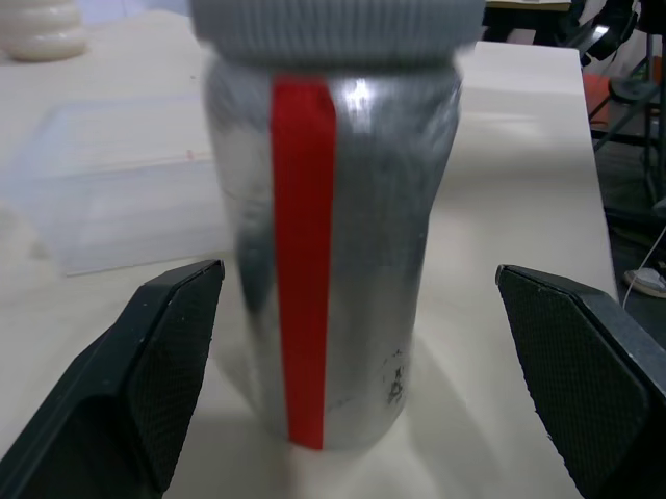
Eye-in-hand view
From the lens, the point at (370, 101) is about 2.6 inches away.
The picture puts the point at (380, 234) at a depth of 3.2 inches.
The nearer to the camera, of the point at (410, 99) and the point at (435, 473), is the point at (410, 99).
